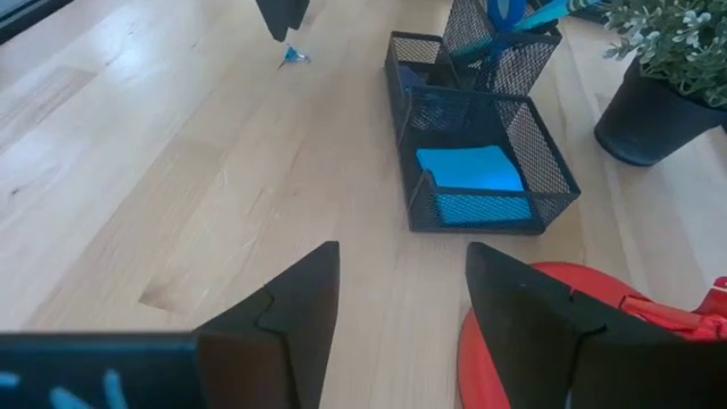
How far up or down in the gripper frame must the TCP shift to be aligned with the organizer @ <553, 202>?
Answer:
35mm down
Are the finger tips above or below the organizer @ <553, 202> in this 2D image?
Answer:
below
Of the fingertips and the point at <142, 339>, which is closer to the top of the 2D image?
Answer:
the fingertips
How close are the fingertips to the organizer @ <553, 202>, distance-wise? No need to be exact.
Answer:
approximately 197mm
